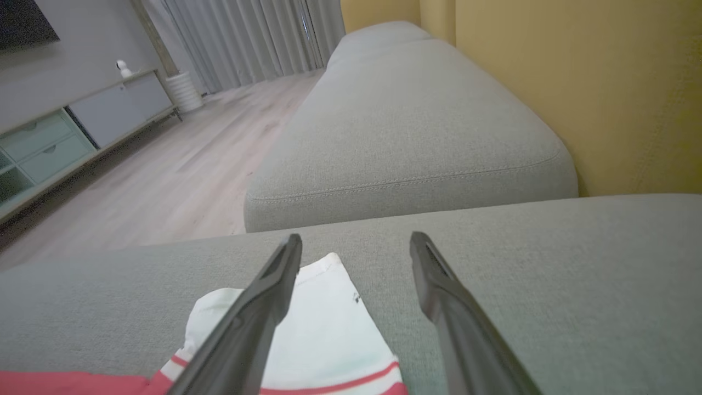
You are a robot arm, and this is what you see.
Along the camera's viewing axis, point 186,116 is 2772 mm out.
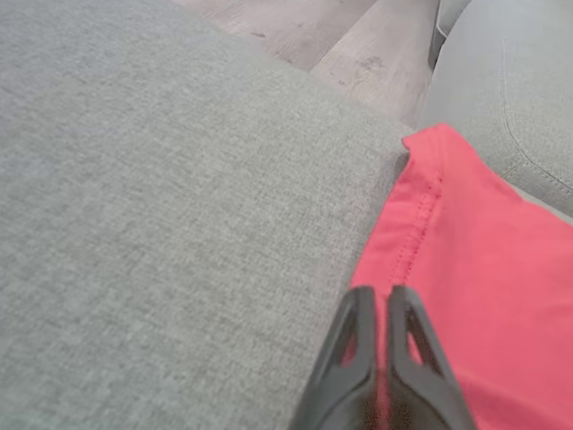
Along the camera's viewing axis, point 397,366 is 79 mm out.
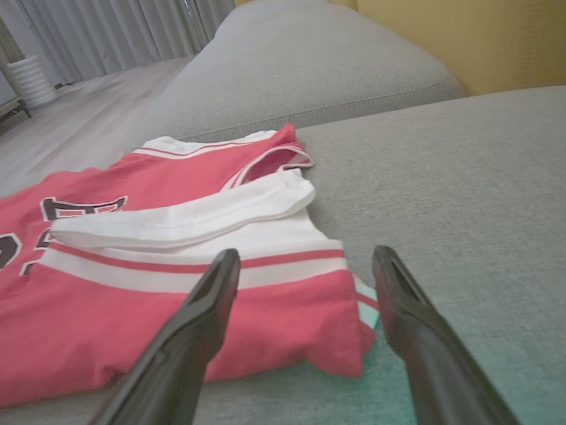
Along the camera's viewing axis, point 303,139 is 300 mm out.
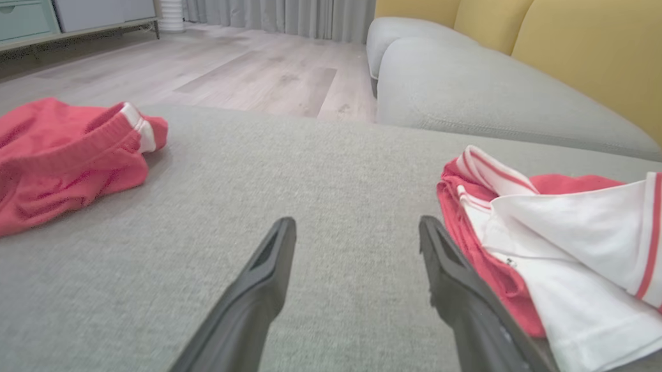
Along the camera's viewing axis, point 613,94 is 779 mm out.
